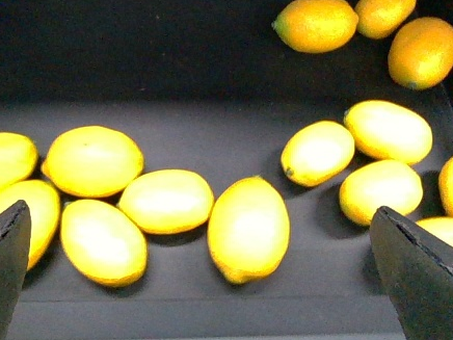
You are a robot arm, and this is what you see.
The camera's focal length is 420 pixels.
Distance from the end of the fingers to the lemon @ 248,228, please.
247 mm.
